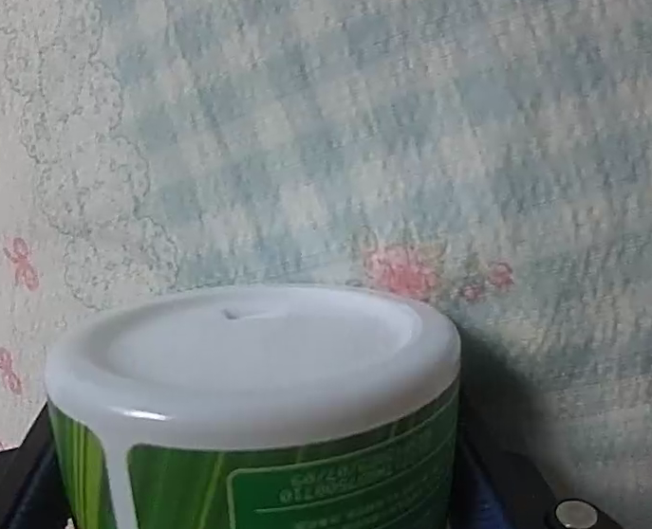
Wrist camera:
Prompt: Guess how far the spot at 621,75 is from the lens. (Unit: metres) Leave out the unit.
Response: 0.093

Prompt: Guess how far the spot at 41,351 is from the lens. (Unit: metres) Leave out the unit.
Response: 0.156

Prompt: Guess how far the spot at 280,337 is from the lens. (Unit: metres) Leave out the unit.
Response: 0.091

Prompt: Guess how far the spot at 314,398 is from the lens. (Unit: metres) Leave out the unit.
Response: 0.068

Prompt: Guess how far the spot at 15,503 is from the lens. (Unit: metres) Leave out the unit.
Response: 0.073

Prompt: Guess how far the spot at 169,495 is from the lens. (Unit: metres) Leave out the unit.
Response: 0.065

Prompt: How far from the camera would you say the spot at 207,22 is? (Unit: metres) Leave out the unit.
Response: 0.120

